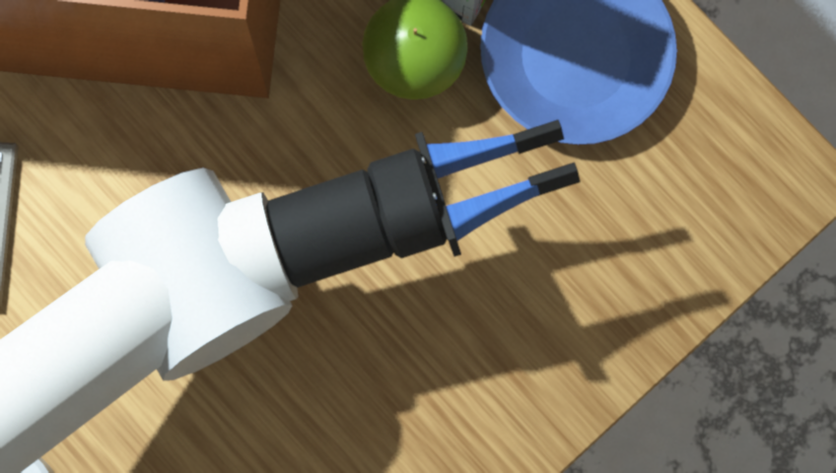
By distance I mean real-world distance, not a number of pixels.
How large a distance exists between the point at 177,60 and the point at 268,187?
0.136m

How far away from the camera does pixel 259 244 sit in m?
1.290

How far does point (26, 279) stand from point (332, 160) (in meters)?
0.259

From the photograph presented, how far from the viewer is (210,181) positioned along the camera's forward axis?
1319mm

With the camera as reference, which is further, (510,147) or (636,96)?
(636,96)

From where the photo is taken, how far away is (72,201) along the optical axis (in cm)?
145.4

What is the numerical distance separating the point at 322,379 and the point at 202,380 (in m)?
0.094

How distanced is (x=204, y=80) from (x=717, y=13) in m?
1.112

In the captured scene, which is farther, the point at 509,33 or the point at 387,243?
the point at 509,33

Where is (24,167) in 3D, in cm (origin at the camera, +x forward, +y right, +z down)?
(145.9, -31.3, -5.5)

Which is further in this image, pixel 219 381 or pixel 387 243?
pixel 219 381

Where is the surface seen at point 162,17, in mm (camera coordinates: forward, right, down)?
(1270, -177, -152)

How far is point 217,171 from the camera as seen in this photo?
4.788 feet

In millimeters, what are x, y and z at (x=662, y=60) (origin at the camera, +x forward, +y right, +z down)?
(1458, 195, -140)

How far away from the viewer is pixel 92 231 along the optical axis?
130.6 cm

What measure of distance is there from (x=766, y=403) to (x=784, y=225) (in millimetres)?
880

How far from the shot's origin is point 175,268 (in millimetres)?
1280

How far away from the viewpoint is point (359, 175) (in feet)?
4.301

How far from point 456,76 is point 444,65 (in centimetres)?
2.5

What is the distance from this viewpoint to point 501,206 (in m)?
1.305

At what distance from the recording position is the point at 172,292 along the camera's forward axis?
1278 millimetres
